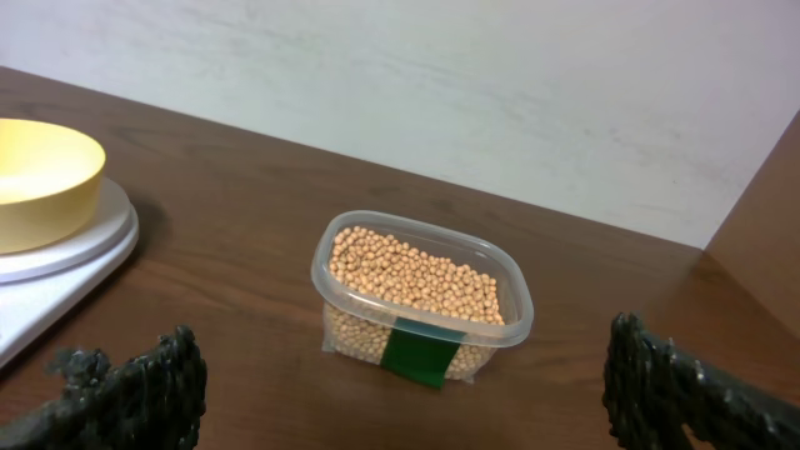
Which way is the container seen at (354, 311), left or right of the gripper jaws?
left
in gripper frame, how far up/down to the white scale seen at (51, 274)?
down: 2.7 inches
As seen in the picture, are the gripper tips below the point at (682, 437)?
no
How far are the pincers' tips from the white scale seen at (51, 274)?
11.2 inches
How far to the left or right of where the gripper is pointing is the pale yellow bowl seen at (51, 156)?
left: 10.3 inches
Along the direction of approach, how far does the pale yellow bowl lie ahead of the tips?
8.7 inches
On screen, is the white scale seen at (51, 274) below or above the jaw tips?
above
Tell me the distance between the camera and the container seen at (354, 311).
9.9 inches
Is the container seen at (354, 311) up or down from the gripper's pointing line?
down
